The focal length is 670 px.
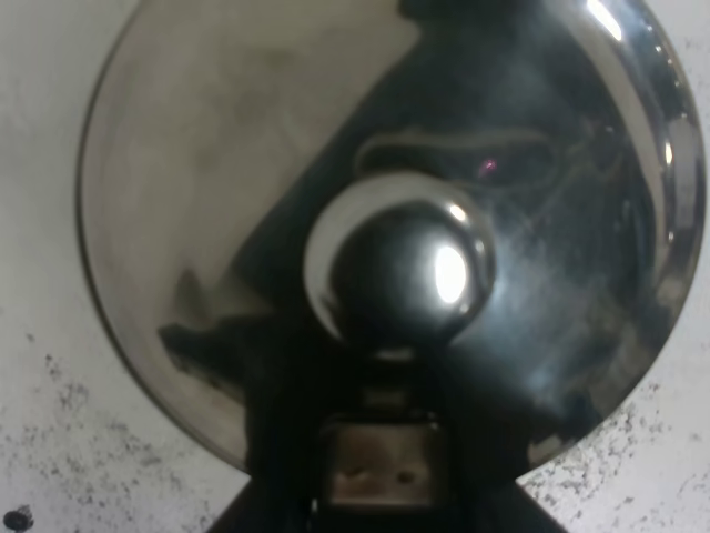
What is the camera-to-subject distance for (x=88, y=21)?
0.569 ft

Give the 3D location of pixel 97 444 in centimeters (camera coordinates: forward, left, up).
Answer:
(18.8, 7.1, -5.0)

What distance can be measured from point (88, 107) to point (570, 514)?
6.59 inches

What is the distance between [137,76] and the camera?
16.8 cm

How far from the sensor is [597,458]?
18.3 cm

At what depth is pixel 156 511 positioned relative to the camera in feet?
0.623

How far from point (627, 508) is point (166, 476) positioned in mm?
126

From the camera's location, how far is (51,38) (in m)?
0.174

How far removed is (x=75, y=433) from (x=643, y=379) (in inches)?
6.08

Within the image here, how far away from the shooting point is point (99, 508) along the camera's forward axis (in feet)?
0.625

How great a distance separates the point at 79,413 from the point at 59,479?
20 mm

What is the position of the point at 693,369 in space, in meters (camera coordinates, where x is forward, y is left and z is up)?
(0.179, -0.089, -0.028)

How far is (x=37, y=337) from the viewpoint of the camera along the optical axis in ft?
0.607

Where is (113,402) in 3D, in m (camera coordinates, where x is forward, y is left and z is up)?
(0.186, 0.066, -0.038)

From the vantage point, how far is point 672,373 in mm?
179

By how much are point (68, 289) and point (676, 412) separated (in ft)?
0.543

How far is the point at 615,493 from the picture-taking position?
7.24 inches

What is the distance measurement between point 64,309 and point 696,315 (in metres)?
0.167
